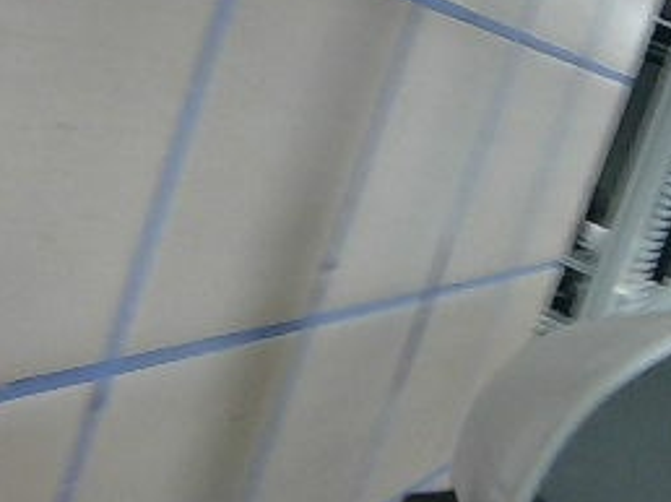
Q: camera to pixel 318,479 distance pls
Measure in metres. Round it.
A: 1.01
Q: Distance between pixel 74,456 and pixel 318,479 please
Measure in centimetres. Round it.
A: 39
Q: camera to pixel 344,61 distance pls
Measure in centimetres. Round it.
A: 74
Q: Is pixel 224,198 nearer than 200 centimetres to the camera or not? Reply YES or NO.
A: YES
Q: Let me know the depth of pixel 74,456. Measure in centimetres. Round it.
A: 65
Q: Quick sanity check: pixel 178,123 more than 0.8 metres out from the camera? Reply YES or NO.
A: NO
